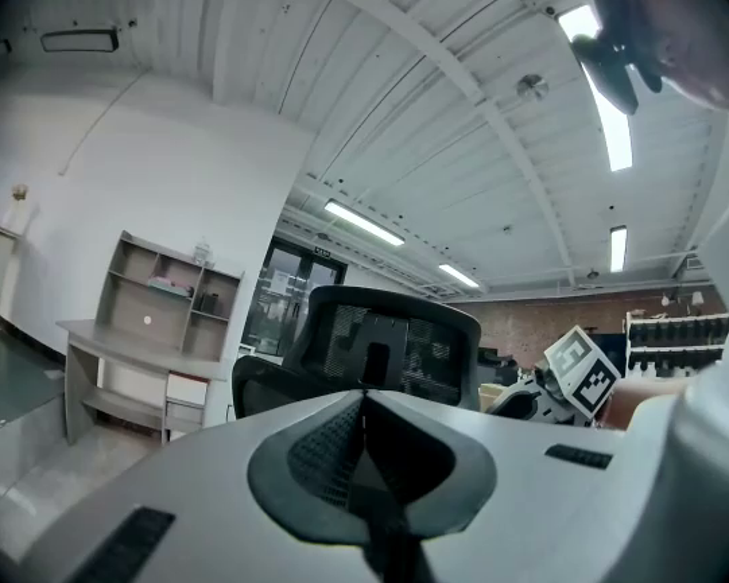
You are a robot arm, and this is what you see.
pixel [186, 195] observed depth (m): 1.1
camera-to-pixel [396, 131] distance (m): 1.6
nearer item, pixel [462, 264] vs pixel [248, 128]: pixel [248, 128]
